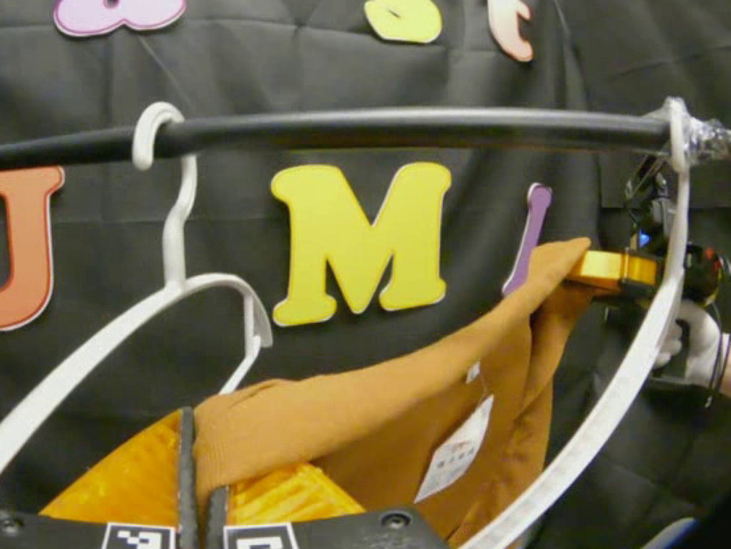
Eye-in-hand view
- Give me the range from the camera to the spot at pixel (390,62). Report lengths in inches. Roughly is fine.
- 26 in
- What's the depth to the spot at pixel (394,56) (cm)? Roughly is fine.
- 66 cm
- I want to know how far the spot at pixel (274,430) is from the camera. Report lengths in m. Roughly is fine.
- 0.12 m
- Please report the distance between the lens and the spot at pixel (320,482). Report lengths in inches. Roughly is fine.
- 4 in
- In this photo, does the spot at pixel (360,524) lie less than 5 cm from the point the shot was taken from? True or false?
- false
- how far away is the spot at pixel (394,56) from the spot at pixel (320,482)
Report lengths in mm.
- 742 mm
